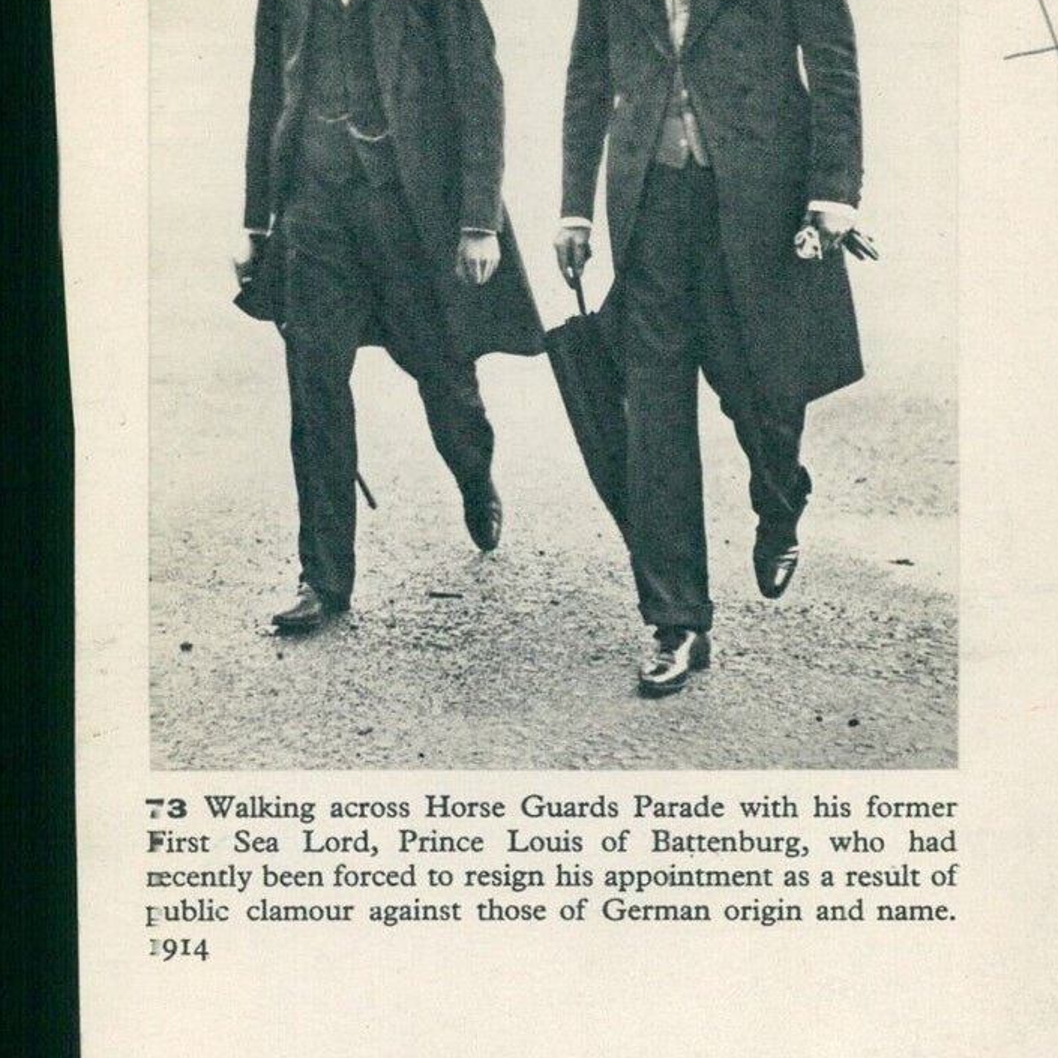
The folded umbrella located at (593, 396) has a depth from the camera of 489 centimetres.
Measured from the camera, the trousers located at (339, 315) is 490 centimetres away.
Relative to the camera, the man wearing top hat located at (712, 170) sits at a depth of 493 centimetres.
